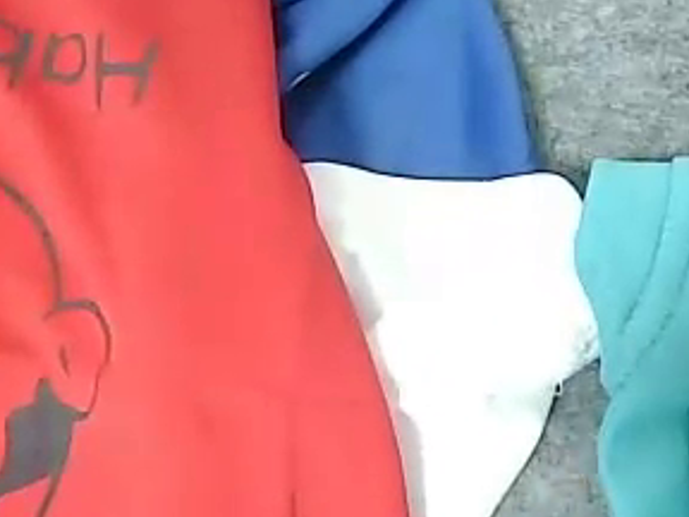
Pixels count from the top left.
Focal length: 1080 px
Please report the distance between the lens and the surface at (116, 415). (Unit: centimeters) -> 24.0cm
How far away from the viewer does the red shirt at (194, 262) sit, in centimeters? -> 23.9cm
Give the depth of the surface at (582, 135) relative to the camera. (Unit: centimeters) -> 28.2cm
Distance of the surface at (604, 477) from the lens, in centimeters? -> 22.9cm
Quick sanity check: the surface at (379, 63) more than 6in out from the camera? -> yes
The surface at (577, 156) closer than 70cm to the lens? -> yes
